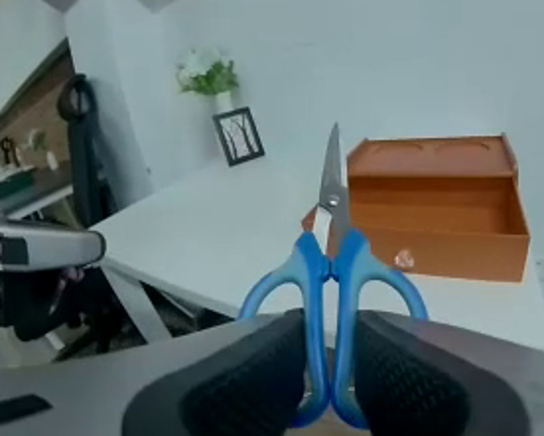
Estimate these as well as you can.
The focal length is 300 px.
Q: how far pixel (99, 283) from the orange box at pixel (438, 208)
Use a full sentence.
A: The direct distance between pixel (99, 283) and the orange box at pixel (438, 208) works out to 1.360 m.
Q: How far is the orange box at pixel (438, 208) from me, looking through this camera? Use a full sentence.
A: Seen from the camera, the orange box at pixel (438, 208) lies at a depth of 0.420 m.
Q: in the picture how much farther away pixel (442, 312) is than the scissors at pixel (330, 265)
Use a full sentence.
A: The distance from the camera to pixel (442, 312) exceeds that to the scissors at pixel (330, 265) by 0.184 m.
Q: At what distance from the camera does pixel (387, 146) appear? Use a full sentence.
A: Pixel (387, 146) is at a depth of 0.523 m.
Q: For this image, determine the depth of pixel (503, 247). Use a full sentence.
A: Pixel (503, 247) lies at roughly 0.273 m from the camera.
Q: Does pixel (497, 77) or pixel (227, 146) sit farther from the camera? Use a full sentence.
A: Looking at pixel (497, 77) and pixel (227, 146), the one further back is pixel (227, 146).
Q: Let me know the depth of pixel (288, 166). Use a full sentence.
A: In camera coordinates, pixel (288, 166) has a depth of 0.848 m.
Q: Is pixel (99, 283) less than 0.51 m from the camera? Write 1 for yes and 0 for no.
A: 0
